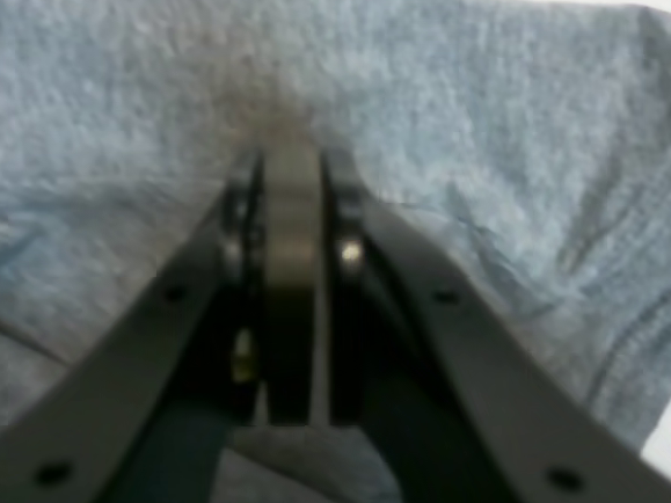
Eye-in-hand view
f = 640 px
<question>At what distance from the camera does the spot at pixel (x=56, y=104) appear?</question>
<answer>167 millimetres</answer>
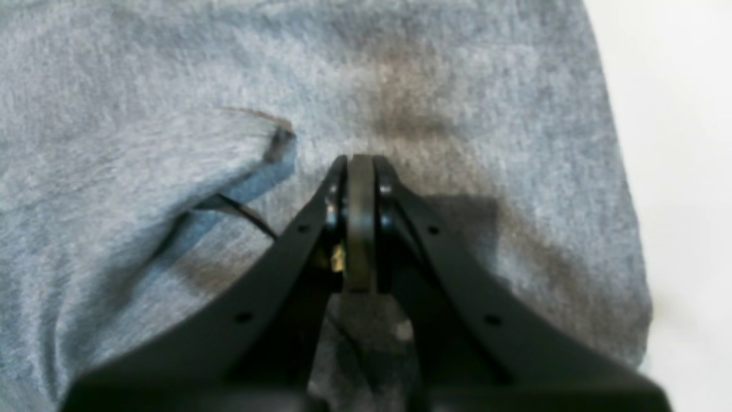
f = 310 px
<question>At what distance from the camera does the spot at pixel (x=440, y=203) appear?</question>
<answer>116 millimetres</answer>
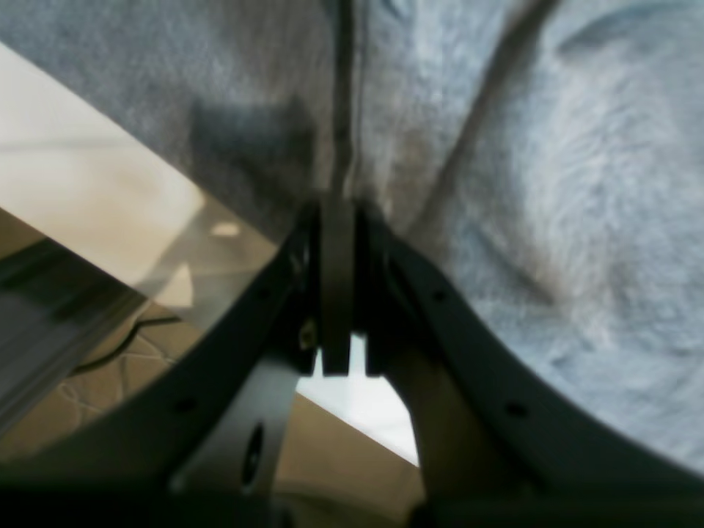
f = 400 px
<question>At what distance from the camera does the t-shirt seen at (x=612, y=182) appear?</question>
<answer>127 millimetres</answer>
